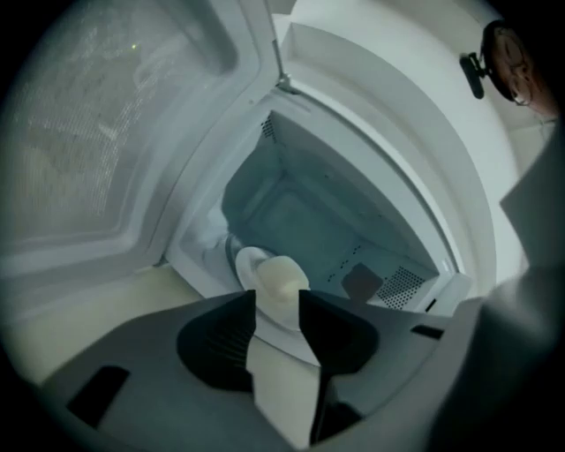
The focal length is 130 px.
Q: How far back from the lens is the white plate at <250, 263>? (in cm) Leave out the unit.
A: 17.0
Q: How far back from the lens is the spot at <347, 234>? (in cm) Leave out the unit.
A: 33.3
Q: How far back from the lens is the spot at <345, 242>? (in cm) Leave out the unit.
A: 33.3
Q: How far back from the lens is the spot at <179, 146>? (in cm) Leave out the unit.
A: 6.7
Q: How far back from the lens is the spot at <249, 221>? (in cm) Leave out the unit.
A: 33.6
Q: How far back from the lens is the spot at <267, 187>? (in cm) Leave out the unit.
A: 32.3
